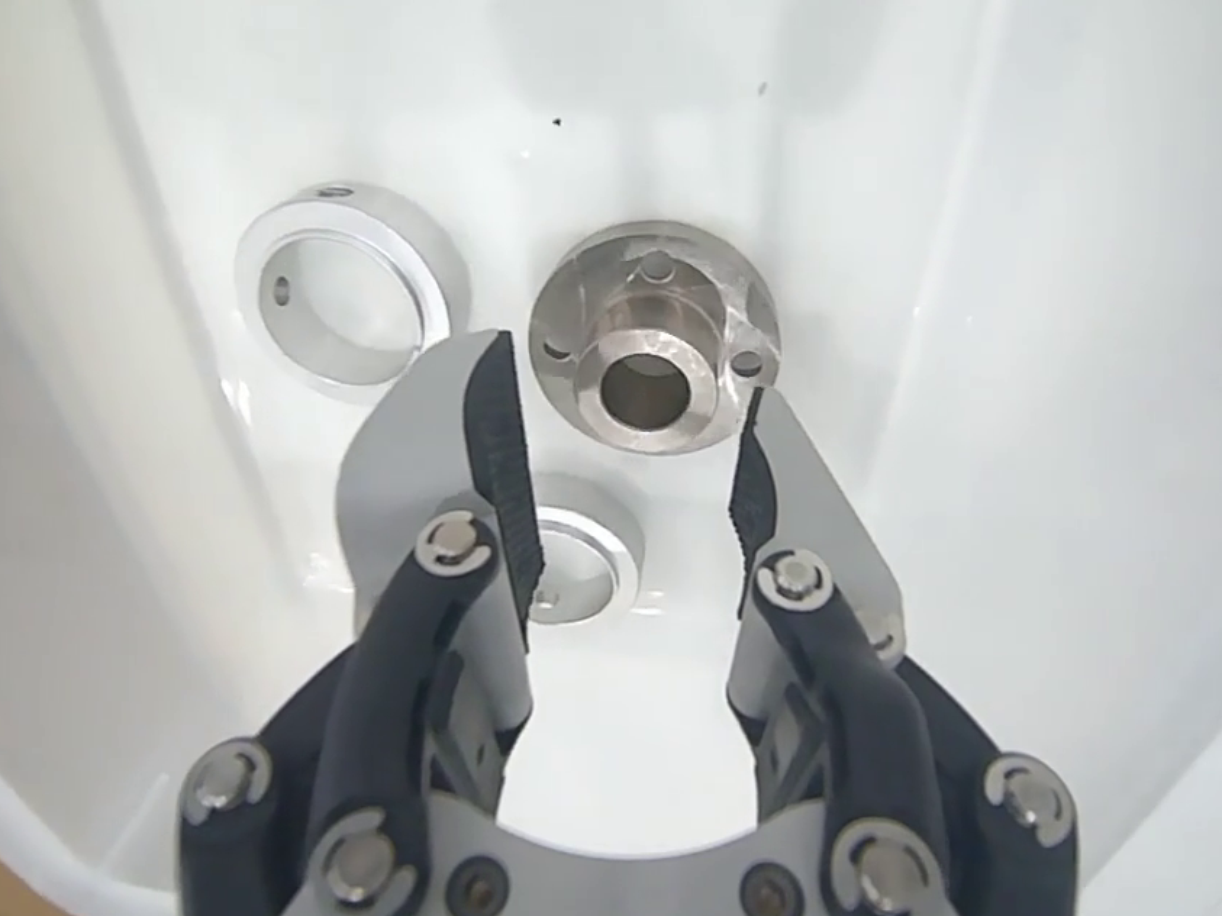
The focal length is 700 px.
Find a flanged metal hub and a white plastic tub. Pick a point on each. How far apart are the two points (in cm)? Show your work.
Flanged metal hub: pixel (651, 328), depth ~ 13.5 cm
White plastic tub: pixel (1166, 142), depth ~ 12.6 cm
Difference in the image plane ~ 10.3 cm
Depth difference = 13.5 - 12.6 = 0.9 cm
Straight-line distance = sqrt(difference in the image plane**2 + depth difference**2) = sqrt(10.3**2 + 0.9**2) = 10.3 cm
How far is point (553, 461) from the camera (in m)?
0.185
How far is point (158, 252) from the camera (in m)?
0.164
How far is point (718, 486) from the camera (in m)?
0.185
